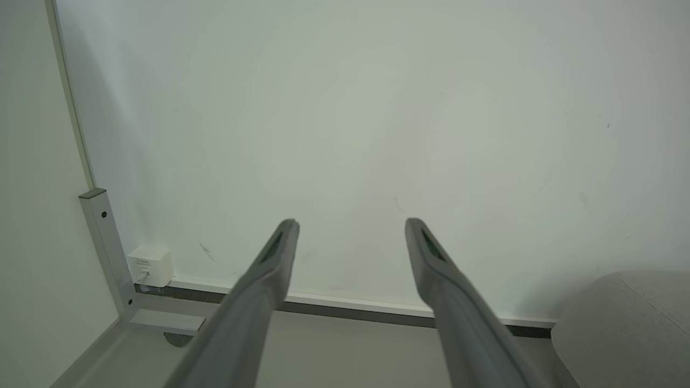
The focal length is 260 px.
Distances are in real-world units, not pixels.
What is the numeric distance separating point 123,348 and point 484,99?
97.1cm

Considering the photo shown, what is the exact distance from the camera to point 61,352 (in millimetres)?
440

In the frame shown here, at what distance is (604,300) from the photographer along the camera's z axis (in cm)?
50.5

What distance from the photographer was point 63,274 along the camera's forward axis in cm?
44.0

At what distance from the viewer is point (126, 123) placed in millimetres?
564

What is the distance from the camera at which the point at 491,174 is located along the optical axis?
1.878 feet

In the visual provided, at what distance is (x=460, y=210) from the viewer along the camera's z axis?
61.0 cm

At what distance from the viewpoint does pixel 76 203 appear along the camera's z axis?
1.493ft

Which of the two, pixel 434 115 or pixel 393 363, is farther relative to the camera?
pixel 393 363

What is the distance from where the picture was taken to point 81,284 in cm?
47.3

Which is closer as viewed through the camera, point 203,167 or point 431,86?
point 431,86

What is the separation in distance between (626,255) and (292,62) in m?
0.929

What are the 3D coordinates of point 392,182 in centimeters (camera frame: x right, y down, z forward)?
(10.6, -5.1, 59.0)

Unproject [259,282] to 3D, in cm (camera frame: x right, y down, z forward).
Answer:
(-2.5, 2.3, 7.7)

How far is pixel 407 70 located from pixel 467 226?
1.238 ft

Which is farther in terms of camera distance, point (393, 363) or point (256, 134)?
point (393, 363)

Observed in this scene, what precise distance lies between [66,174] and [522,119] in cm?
85.7

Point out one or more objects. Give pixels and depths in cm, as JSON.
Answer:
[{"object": "wall", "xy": [377, 108], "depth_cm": 53.0}]
